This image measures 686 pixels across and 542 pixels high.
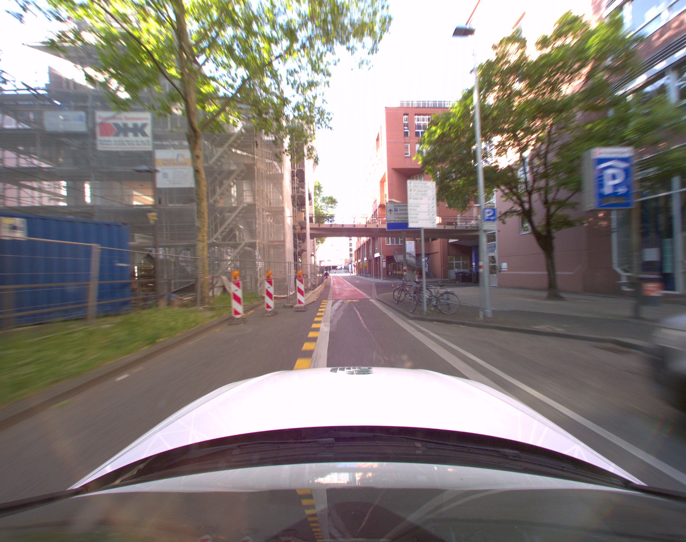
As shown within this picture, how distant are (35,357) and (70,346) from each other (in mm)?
676

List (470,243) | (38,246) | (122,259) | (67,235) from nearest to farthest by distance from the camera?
(38,246) → (67,235) → (122,259) → (470,243)

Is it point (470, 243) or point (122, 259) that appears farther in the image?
point (470, 243)

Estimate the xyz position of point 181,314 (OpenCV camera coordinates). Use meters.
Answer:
(-4.68, 1.24, 7.21)

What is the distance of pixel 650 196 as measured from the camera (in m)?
9.48

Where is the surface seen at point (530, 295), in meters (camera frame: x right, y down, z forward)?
(8.99, 1.27, 12.60)

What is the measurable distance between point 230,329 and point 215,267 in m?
6.86

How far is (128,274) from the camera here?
24.3ft

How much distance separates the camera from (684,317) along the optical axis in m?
2.26

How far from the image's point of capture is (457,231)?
24.3 m

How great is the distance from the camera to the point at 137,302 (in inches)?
296

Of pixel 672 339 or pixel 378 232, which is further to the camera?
pixel 378 232

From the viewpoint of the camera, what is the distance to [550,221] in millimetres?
10732

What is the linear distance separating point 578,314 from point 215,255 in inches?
587

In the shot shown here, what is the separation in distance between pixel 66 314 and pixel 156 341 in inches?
131

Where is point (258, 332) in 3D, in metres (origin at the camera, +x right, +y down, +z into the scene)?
(-2.32, 1.62, 6.71)

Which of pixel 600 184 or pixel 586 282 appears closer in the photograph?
pixel 600 184

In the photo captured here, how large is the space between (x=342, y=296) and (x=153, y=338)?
11.1 m

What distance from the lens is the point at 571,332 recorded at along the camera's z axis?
5.79m

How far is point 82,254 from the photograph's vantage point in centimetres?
668

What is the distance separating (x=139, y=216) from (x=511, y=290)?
23225mm

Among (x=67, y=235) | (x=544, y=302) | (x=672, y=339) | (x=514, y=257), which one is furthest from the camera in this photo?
(x=514, y=257)

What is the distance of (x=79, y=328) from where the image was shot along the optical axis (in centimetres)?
537
